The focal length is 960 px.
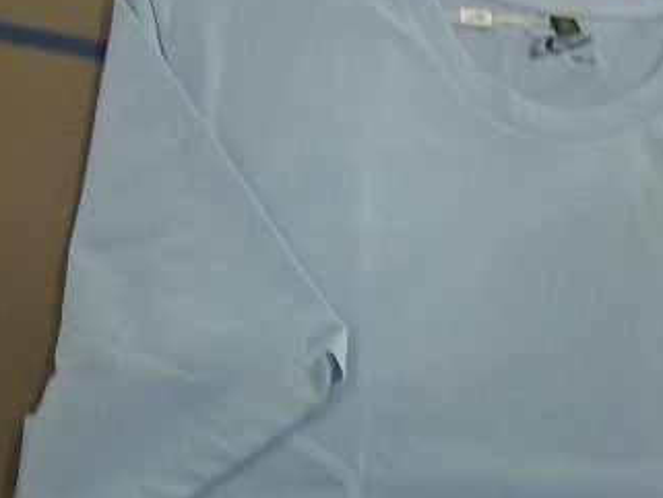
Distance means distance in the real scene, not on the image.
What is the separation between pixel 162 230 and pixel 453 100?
17.1 centimetres

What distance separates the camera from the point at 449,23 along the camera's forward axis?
522 mm

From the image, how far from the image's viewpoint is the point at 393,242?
0.48 metres

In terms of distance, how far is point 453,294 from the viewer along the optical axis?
484 mm

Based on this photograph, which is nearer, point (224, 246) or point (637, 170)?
point (224, 246)

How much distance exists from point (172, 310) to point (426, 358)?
0.13 metres

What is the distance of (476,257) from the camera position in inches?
19.38

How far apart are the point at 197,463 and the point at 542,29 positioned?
0.985ft

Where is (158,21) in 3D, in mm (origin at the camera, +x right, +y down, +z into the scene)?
(-86, -113, 479)

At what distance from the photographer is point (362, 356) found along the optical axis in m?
0.47

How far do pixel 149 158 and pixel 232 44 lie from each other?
0.07 metres

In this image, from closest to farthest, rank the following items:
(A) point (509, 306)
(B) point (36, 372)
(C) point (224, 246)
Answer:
(B) point (36, 372), (C) point (224, 246), (A) point (509, 306)

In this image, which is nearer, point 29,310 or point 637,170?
point 29,310

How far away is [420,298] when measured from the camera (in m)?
0.48

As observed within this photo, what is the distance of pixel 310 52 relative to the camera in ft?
1.63

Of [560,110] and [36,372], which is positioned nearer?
[36,372]

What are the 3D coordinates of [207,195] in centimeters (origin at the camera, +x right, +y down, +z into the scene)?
(-6.0, -2.6, 46.4)

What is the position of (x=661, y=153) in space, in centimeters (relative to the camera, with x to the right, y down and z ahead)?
(18.5, -5.3, 53.6)

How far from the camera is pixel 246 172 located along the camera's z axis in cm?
47.2

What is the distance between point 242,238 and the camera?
0.46m

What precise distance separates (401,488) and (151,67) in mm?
237

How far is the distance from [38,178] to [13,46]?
6.7 cm

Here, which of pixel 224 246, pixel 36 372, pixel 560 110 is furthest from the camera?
pixel 560 110
